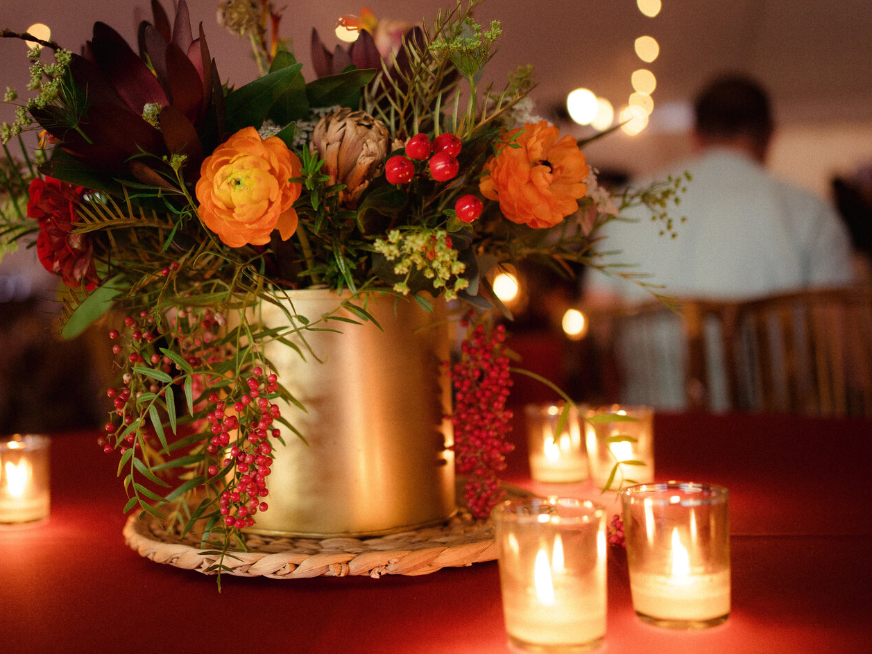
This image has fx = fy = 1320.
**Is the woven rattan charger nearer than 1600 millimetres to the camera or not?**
yes

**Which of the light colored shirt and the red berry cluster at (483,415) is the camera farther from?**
the light colored shirt

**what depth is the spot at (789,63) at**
3791 millimetres

